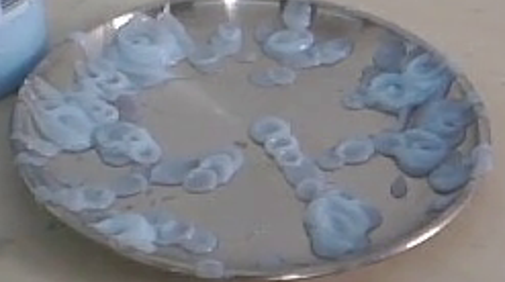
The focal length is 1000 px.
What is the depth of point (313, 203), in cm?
40.5
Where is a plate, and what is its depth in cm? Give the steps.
Location: (234, 133)
Edge pixels: (11, 136), (489, 136)
Size in the image = 489 − 11 = 478 px
Real size ≈ 19.9 cm
Distance from the camera = focal length × real size ÷ size in the image = 1000 × 19.9 ÷ 478 = 41.6 cm
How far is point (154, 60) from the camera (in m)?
0.482
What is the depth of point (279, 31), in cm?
50.8
